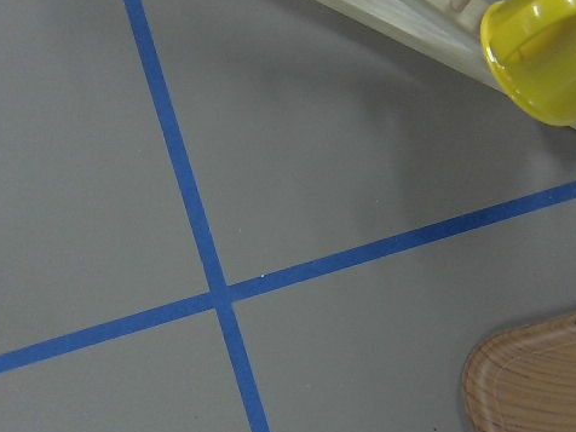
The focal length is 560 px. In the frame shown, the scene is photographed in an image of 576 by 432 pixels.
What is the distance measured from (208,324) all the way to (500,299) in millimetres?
172

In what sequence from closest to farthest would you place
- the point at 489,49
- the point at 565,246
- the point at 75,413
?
the point at 489,49, the point at 75,413, the point at 565,246

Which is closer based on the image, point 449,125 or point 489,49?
point 489,49

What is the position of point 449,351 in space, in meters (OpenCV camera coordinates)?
(0.094, 0.079, 0.323)

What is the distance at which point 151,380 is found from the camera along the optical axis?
31.3 cm

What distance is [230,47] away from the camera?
33.7 centimetres

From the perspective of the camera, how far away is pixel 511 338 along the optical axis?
317 mm

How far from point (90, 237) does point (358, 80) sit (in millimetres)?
182

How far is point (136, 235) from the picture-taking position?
0.325 m

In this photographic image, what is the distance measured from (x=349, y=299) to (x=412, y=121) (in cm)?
11.3

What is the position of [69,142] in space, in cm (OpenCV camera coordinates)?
(-12.5, -4.2, 32.6)

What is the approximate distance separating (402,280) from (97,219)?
0.591ft

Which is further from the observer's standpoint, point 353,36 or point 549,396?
point 353,36

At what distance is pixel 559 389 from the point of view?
0.312 m

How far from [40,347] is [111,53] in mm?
172

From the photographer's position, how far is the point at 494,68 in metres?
0.273

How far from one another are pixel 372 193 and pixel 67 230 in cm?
17.8

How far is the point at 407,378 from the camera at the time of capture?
12.60 inches

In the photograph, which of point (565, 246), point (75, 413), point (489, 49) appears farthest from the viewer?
point (565, 246)

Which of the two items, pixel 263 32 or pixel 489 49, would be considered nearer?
pixel 489 49

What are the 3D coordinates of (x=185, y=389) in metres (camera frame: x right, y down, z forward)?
(-0.057, 0.097, 0.313)

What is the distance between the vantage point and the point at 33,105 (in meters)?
0.327

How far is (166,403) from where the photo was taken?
0.312 metres
